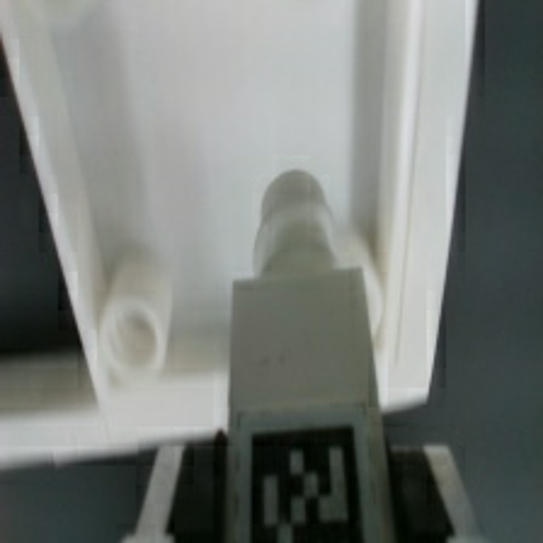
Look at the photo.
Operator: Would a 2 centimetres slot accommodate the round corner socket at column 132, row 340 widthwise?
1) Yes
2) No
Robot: 2
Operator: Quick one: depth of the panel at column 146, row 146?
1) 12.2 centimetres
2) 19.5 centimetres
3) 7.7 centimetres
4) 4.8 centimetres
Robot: 2
